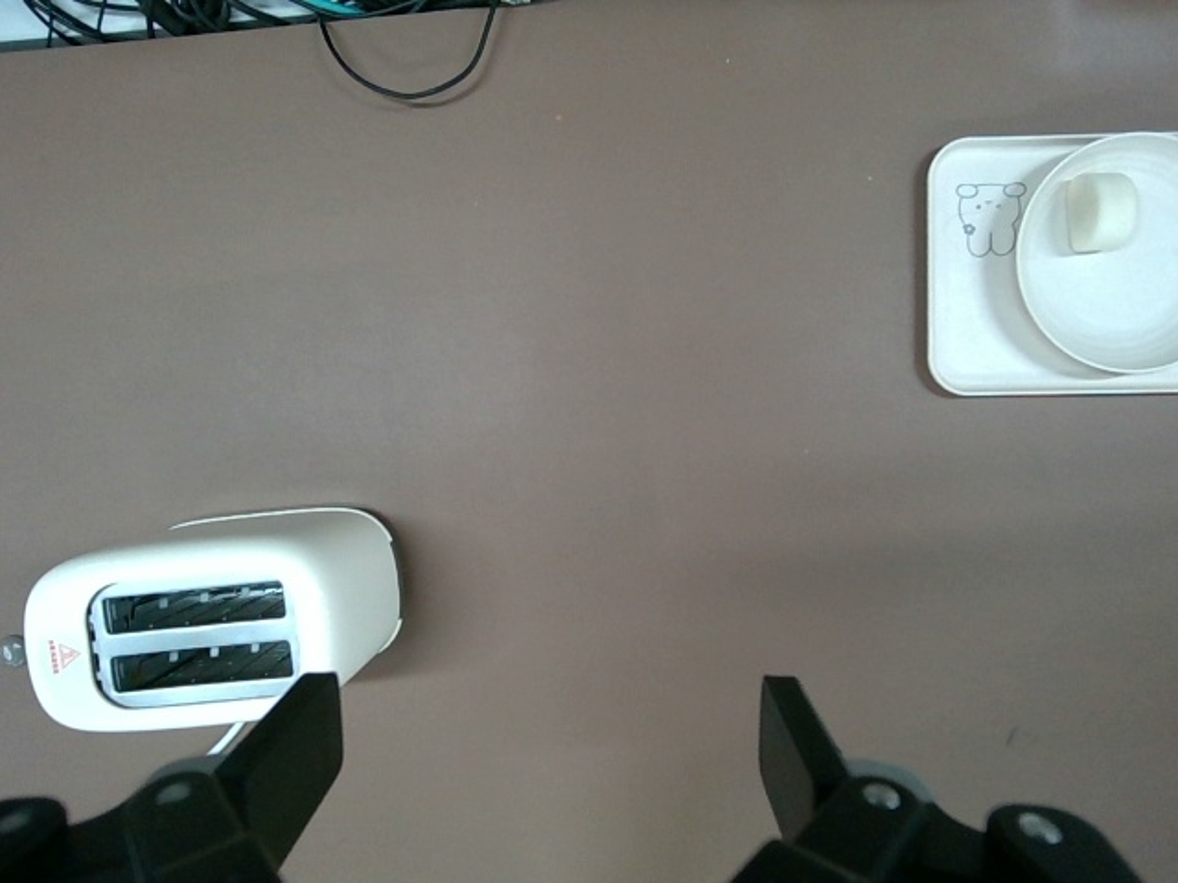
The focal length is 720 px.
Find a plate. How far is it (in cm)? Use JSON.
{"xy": [1107, 311], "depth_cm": 61.5}
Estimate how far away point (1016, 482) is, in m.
0.627
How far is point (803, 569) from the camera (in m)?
0.636
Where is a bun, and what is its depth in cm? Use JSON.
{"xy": [1107, 210], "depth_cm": 60.8}
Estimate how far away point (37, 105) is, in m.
0.638
